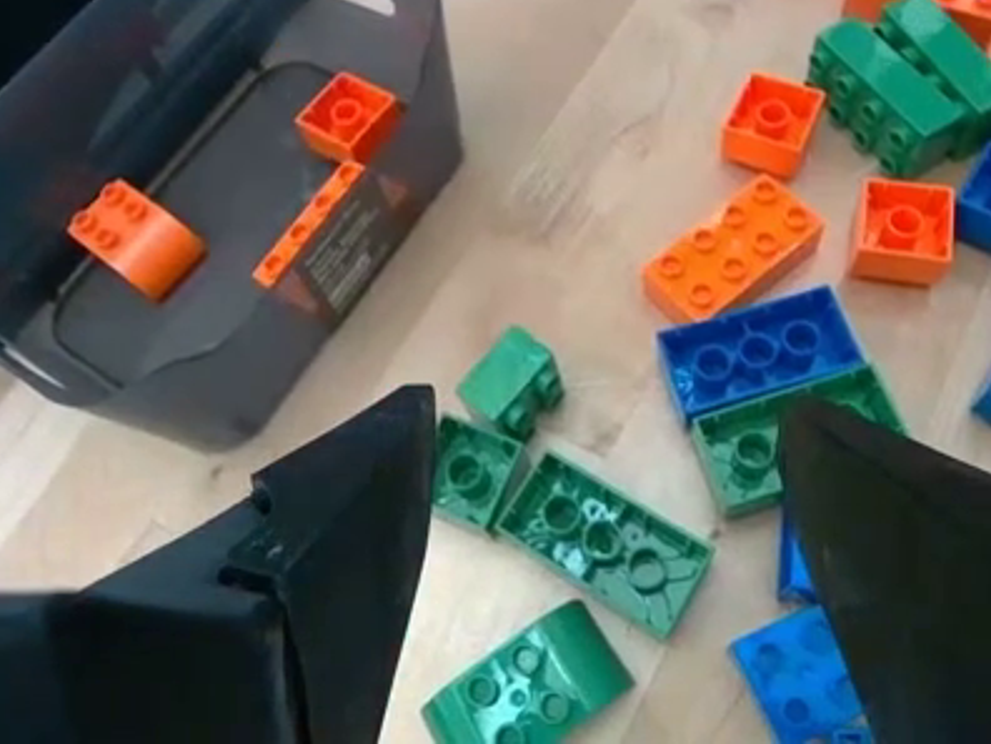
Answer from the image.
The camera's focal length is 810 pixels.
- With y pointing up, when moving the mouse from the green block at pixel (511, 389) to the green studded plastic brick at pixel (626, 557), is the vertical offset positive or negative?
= negative
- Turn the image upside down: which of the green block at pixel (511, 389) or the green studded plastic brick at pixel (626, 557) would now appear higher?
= the green studded plastic brick
